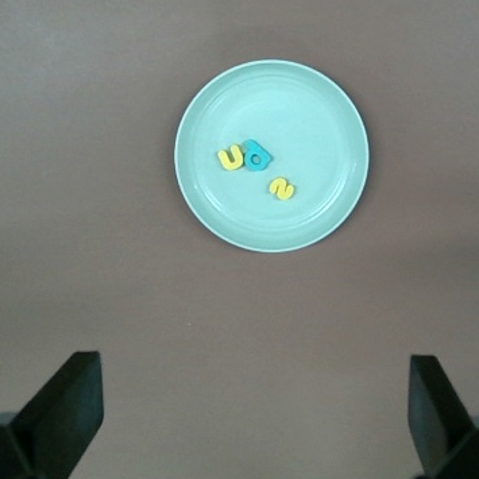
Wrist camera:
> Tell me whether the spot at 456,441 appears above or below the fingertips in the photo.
below
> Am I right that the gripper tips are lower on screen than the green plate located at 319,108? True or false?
true
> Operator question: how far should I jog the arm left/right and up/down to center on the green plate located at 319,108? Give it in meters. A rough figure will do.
right 0.04 m, then up 0.09 m
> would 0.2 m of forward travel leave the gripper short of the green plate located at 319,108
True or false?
true
